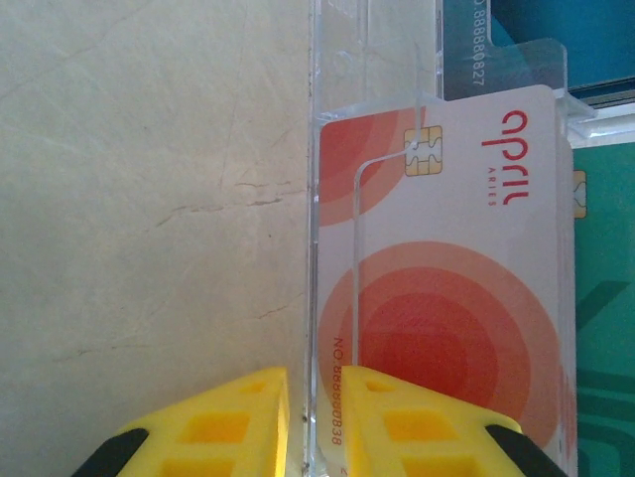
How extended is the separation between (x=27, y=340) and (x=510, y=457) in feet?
0.26

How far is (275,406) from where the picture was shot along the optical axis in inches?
2.77

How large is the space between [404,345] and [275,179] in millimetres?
52

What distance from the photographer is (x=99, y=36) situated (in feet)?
0.24

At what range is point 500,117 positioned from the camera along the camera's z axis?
84mm

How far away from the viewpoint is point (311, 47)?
11.0cm

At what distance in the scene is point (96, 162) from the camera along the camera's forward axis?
0.241 ft

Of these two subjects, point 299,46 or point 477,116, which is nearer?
point 477,116

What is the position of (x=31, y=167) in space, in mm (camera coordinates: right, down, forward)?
(-49, -13, 67)

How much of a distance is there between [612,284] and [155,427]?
0.352 feet

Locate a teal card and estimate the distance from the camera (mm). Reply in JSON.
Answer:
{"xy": [604, 319], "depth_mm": 96}

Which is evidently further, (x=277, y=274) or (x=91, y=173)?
(x=277, y=274)

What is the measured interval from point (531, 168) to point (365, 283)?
45 millimetres

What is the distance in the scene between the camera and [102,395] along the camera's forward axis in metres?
0.07

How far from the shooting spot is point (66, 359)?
0.228 feet

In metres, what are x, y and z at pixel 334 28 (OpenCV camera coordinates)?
(0.007, -0.061, 0.112)

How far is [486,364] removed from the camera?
0.08m
